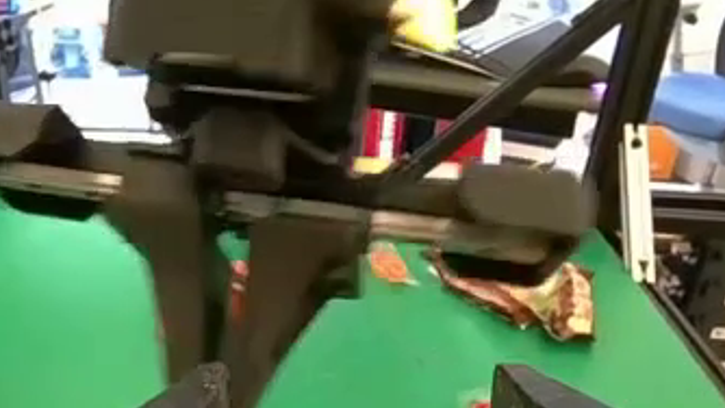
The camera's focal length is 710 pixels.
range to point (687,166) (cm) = 269.0
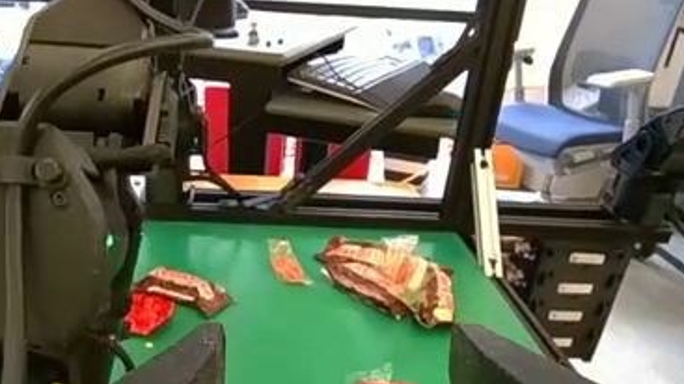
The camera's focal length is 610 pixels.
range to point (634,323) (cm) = 229.8
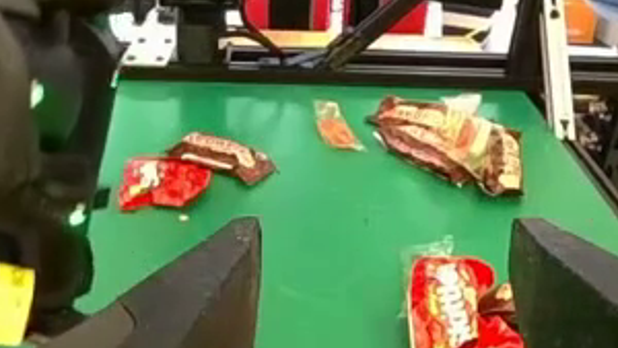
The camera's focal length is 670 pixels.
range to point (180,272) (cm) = 8.4
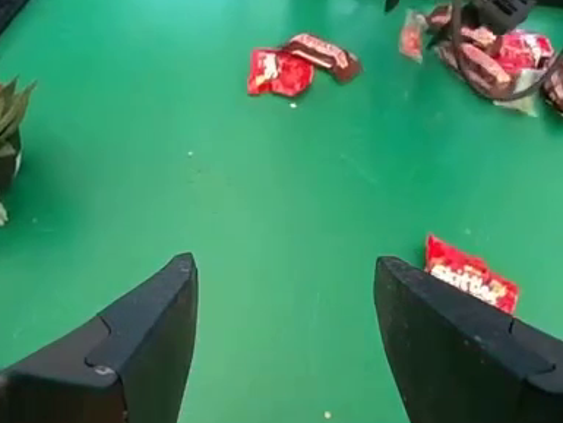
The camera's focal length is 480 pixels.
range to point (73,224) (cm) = 39.7
